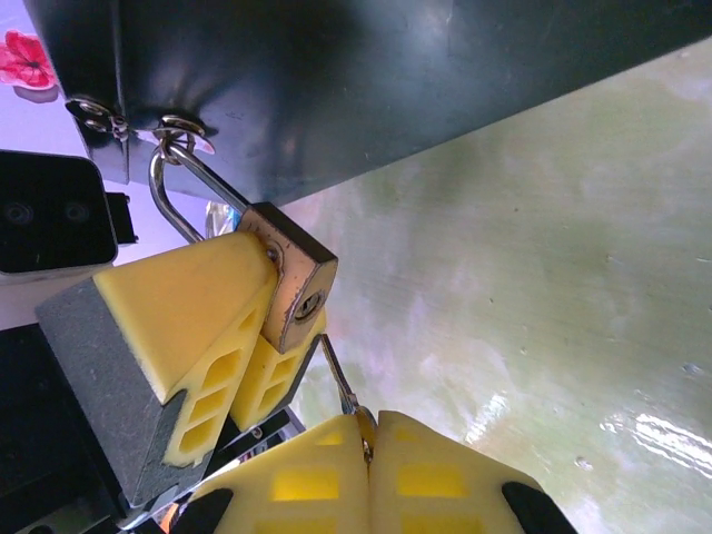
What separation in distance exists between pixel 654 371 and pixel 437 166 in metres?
0.098

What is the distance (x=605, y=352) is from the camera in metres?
0.106

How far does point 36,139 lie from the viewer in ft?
1.930

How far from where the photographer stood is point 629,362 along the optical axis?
0.329ft

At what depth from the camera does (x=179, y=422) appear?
0.100m

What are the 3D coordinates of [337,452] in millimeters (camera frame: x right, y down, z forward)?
(-4, 32, 74)

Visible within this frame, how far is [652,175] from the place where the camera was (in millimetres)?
95

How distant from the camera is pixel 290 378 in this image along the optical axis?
0.463ft

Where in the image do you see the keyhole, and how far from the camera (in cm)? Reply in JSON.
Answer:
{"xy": [306, 303], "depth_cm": 10.5}

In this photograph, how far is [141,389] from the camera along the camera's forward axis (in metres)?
0.094

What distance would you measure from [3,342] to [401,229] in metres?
0.140

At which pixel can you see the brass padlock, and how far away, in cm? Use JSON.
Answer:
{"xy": [292, 284], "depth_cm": 10.0}

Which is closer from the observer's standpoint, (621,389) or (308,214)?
(621,389)

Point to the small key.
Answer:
[340, 378]

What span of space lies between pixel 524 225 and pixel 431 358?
67 millimetres

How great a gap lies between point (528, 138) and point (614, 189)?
0.031 m

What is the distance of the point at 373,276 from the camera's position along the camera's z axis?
0.685 feet

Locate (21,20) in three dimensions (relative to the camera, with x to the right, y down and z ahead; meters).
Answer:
(-0.443, -0.324, 0.564)

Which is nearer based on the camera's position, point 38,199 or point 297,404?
point 38,199
